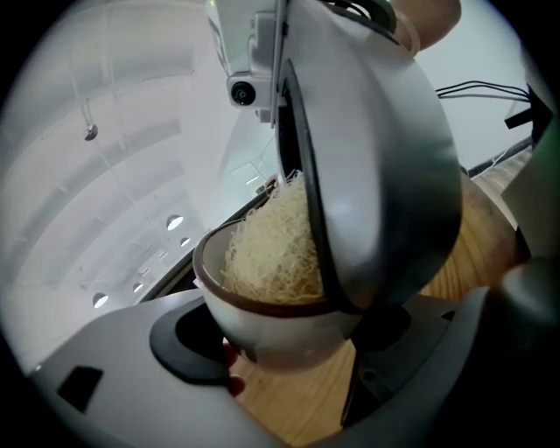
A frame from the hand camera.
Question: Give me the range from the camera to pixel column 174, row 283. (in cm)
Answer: 31.5 cm

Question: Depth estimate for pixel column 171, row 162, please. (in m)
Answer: 2.690 m

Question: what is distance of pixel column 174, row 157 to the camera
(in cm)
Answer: 265.5 cm

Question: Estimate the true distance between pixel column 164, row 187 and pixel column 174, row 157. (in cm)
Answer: 93.8 cm

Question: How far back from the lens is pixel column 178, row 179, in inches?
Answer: 127.3 in

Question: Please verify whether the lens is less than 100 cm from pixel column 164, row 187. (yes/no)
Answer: no

